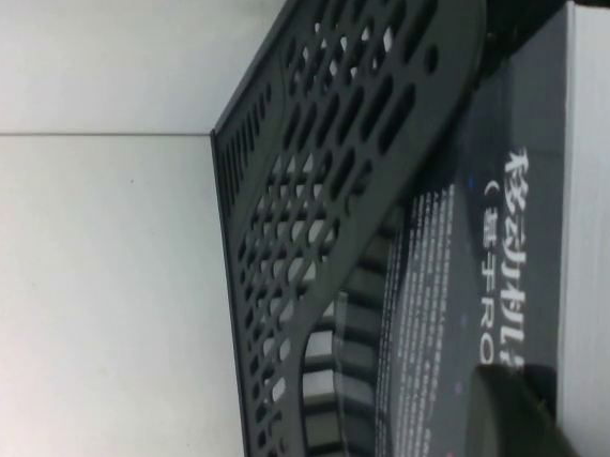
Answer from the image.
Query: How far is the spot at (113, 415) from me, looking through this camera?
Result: 39.4 cm
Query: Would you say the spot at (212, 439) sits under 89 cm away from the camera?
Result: yes
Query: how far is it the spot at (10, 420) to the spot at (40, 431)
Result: 1.8 cm
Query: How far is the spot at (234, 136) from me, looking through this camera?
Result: 42.1 cm
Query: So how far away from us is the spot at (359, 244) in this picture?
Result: 25.5 cm
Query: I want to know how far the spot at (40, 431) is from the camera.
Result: 37.9 cm
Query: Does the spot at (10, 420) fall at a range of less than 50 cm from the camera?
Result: yes
